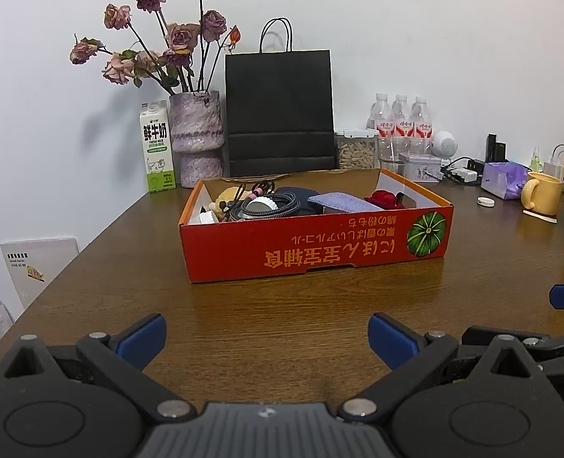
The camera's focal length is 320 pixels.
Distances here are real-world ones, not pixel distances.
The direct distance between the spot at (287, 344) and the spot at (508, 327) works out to twenty-two centimetres.
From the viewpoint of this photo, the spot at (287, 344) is twenty-six centimetres away.
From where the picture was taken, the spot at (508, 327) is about twenty-four centimetres away.
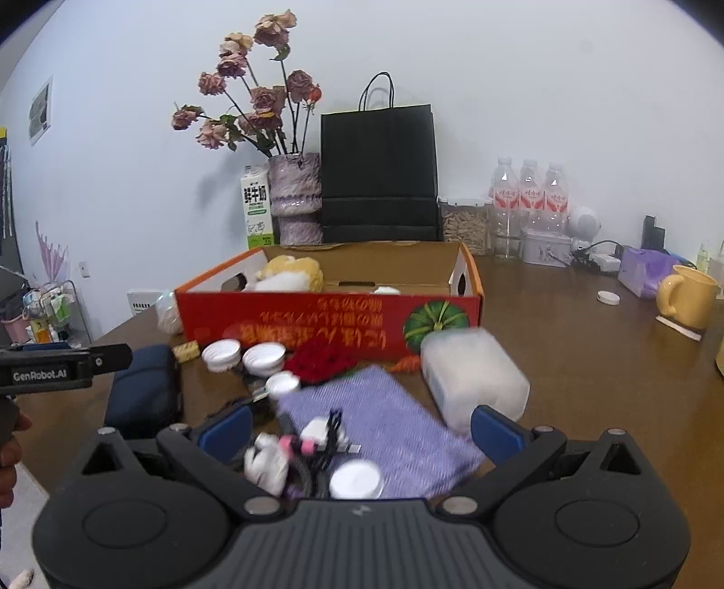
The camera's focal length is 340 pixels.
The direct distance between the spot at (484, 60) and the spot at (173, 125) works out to seventy-seven centimetres.
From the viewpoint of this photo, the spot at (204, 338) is thirty-six centimetres away.
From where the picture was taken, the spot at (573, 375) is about twenty-eight centimetres away.
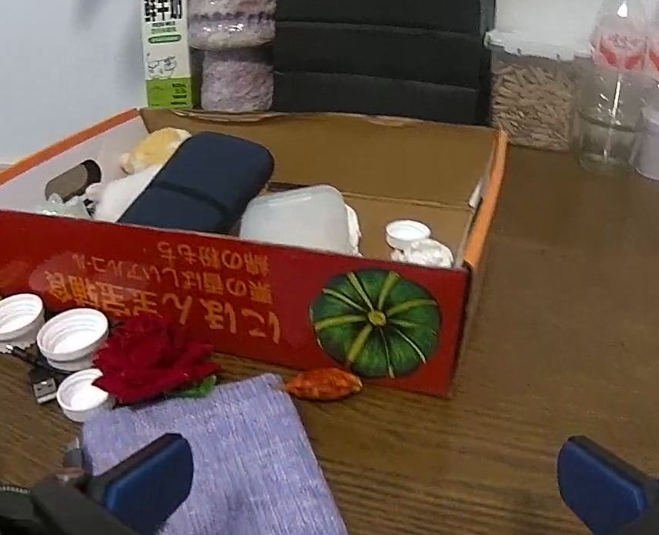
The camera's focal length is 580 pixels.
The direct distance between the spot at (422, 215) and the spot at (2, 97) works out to one hundred seven centimetres.
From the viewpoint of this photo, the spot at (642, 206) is forty-eight centimetres away.
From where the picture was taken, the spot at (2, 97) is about one hundred eight centimetres away.
